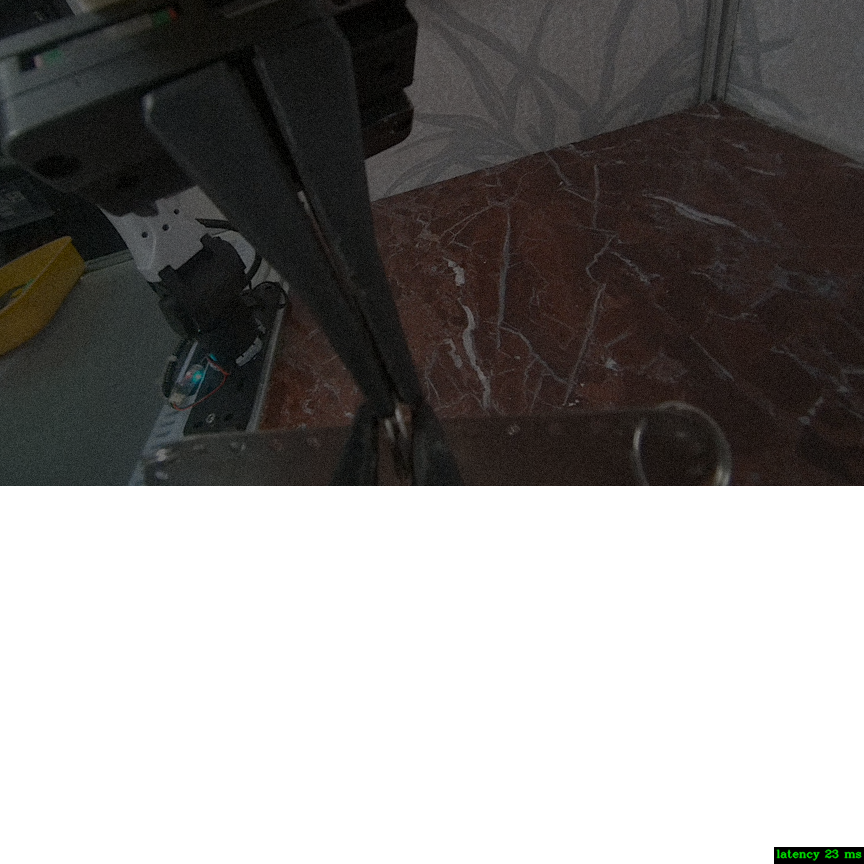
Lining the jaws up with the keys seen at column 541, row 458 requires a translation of 0.041 m to the right and 0.017 m down.
